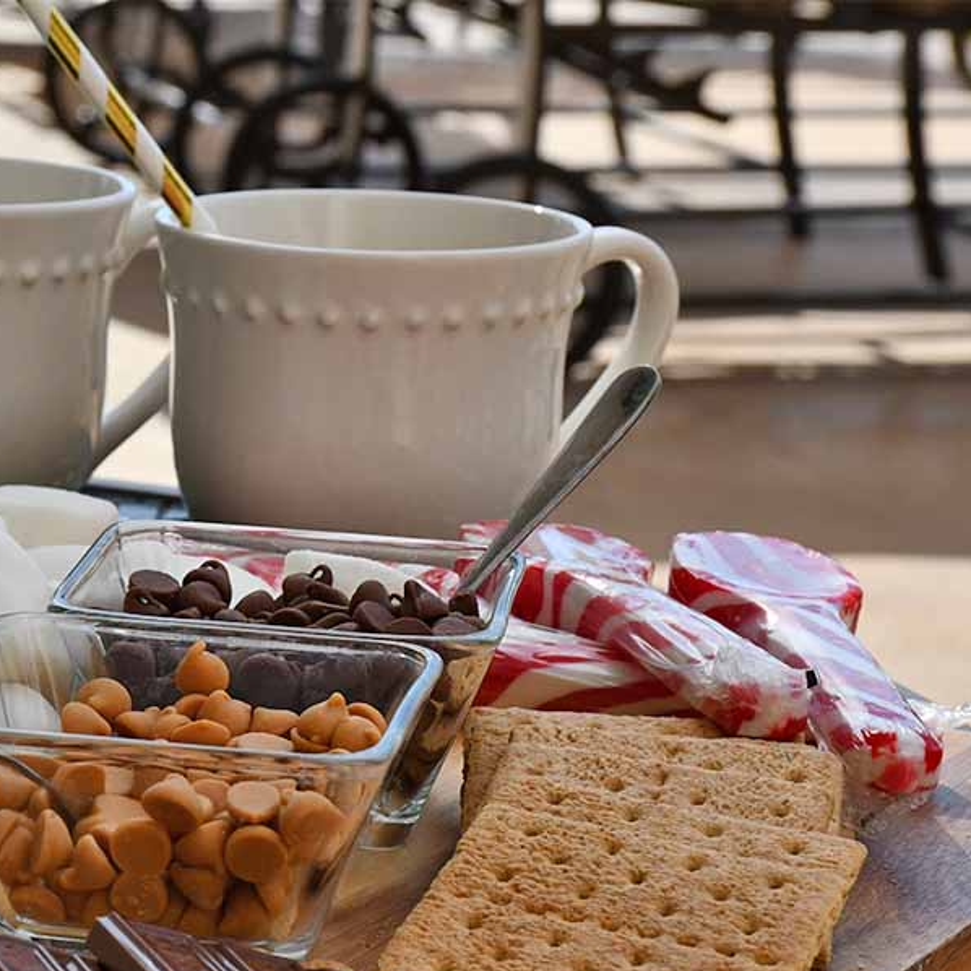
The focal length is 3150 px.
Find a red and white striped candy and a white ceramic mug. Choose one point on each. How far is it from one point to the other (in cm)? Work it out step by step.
Red and white striped candy: at (679, 650), depth ≈ 59.9 cm
White ceramic mug: at (382, 354), depth ≈ 65.5 cm
Difference across the image ≈ 8.0 cm
Depth difference = 65.5 - 59.9 = 5.6 cm
Straight-line distance = sqrt(difference across the image^2 + depth difference^2) = sqrt(8.0^2 + 5.6^2) = 9.8 cm
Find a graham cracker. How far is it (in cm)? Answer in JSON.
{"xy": [614, 942], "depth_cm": 50.9}
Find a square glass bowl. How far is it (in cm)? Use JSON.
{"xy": [112, 783], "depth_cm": 50.6}
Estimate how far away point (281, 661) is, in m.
0.54
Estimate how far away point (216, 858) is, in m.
0.51
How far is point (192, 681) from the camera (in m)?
0.54
